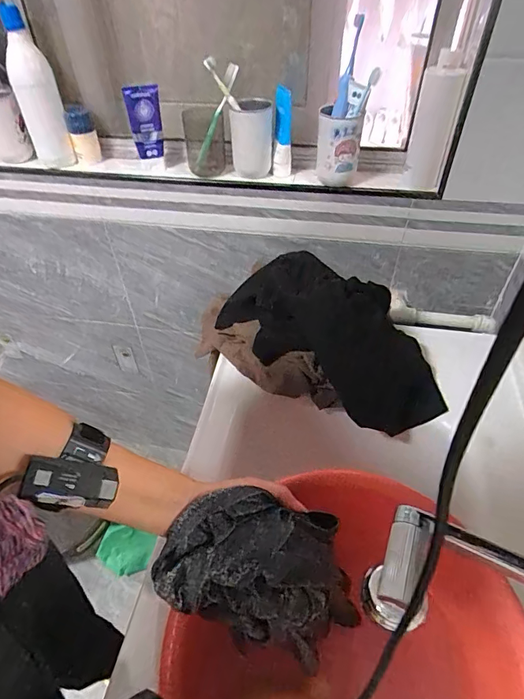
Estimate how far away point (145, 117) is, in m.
0.793
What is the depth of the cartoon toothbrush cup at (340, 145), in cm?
80.2
